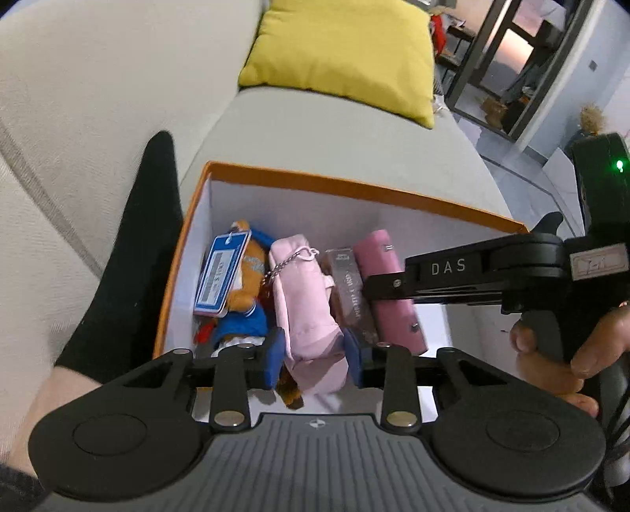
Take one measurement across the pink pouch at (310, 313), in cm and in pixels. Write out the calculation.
True size ≈ 3.1 cm
Edges: (276, 319), (330, 310)
Size in the image = √((330 − 276)² + (319 − 310)²) = 55 px
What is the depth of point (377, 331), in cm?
19.1
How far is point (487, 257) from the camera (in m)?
0.12
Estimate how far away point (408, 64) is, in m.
0.50
